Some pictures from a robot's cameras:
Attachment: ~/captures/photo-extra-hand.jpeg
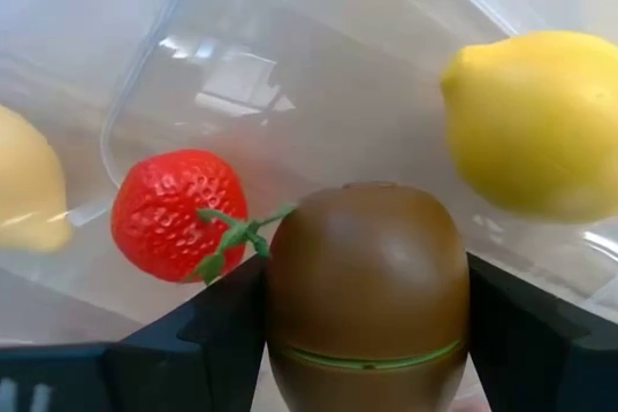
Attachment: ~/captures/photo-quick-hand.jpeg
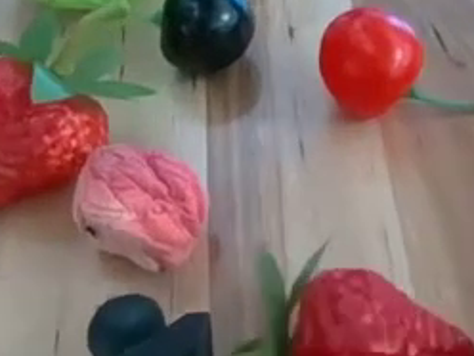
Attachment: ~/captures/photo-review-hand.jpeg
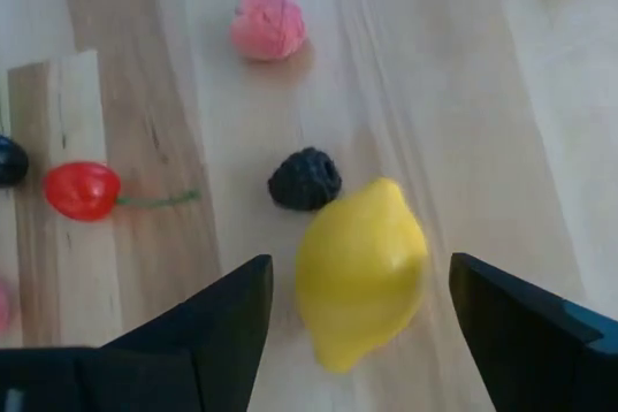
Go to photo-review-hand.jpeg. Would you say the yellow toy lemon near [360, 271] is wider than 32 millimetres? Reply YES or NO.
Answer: YES.
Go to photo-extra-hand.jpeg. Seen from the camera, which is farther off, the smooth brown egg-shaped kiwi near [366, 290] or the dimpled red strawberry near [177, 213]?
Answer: The dimpled red strawberry.
